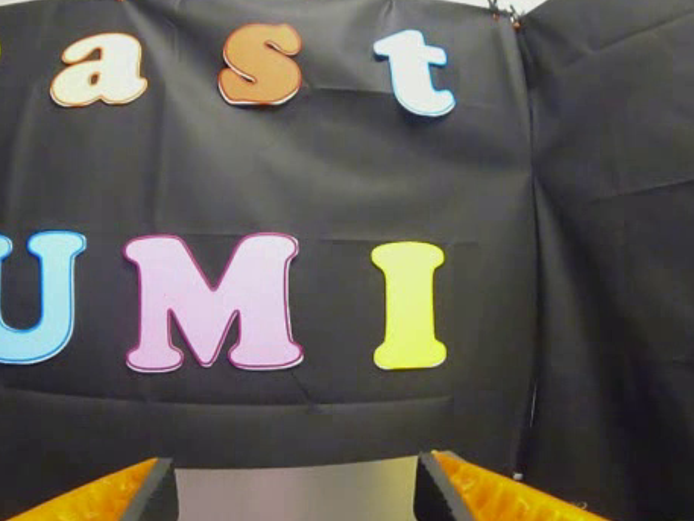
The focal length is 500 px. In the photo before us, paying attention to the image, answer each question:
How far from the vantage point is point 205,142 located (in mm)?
1033

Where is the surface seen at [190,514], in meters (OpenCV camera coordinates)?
(-0.151, 0.295, 0.423)

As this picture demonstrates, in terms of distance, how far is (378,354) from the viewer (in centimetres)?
103.0

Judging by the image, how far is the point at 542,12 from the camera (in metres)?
1.122

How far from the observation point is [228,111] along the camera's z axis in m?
1.056

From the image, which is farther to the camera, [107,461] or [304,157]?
[304,157]

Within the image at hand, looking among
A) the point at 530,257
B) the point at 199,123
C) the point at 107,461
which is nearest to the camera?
the point at 107,461

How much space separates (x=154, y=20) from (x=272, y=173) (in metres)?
0.579

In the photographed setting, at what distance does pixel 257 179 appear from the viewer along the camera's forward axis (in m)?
1.043

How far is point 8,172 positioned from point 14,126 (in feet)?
0.437

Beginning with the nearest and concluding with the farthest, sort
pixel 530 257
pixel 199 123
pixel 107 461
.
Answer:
pixel 107 461
pixel 199 123
pixel 530 257

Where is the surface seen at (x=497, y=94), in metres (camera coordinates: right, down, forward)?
(0.403, -0.493, 1.200)

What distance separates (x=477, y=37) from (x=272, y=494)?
133.3 centimetres

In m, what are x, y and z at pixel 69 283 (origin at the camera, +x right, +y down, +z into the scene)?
(-0.568, 0.056, 0.909)

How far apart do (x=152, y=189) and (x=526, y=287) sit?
88.1cm

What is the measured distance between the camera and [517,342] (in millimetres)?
1103

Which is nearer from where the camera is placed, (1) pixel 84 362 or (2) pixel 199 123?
(1) pixel 84 362

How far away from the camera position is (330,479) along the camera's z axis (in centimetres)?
54.2

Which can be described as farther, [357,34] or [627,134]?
[357,34]

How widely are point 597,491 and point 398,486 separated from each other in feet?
2.219

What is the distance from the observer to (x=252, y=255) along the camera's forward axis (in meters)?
1.010

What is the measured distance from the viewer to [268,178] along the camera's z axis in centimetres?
104.8

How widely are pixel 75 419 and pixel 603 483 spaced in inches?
44.12
